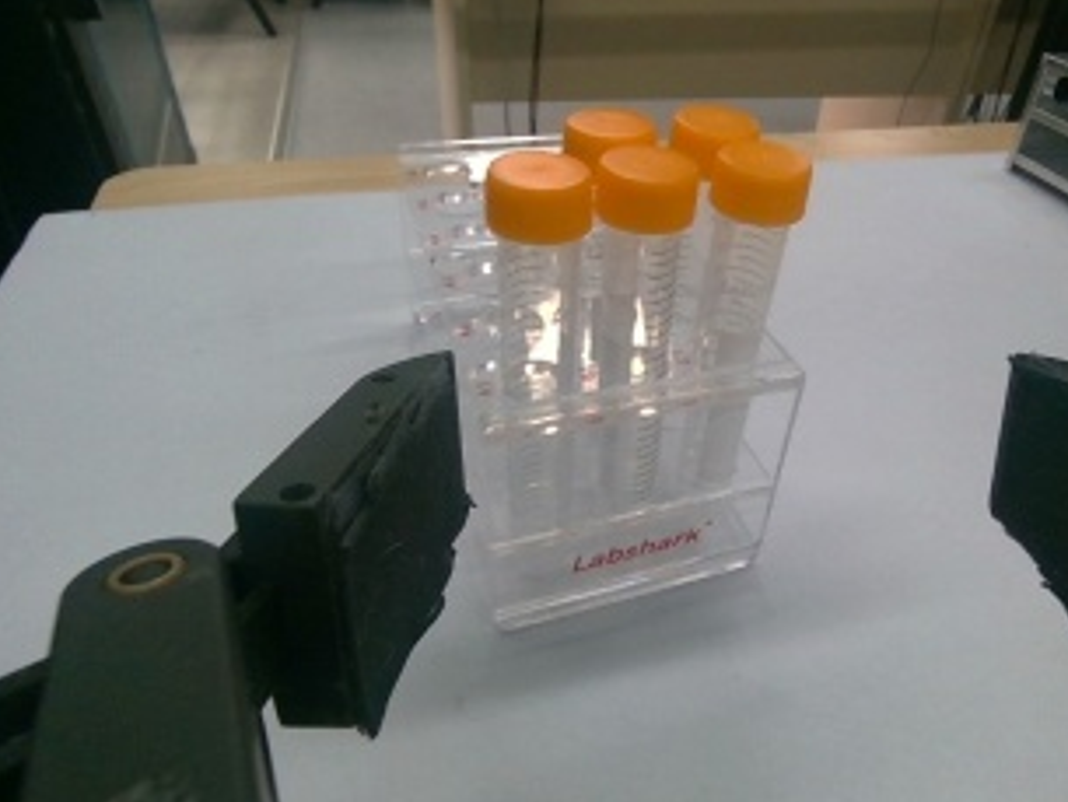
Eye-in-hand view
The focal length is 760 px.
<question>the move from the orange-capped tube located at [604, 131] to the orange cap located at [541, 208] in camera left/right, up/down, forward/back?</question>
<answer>Left by 1.0 cm, down by 2.2 cm, back by 2.2 cm</answer>
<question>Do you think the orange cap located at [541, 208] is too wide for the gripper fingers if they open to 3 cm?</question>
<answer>No</answer>
